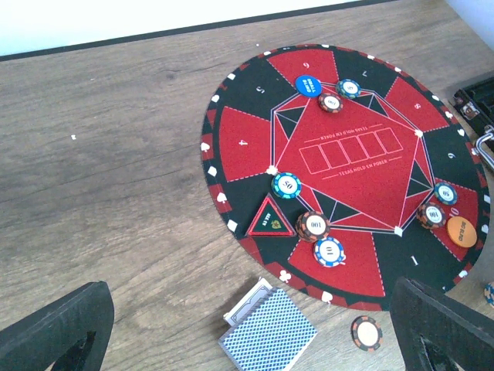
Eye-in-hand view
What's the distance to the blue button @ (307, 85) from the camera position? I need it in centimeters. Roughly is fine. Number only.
53
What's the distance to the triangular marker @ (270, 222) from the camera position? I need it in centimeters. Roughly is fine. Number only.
41
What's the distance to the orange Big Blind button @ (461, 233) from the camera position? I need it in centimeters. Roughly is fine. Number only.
46
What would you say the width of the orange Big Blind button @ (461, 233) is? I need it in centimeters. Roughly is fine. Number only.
5
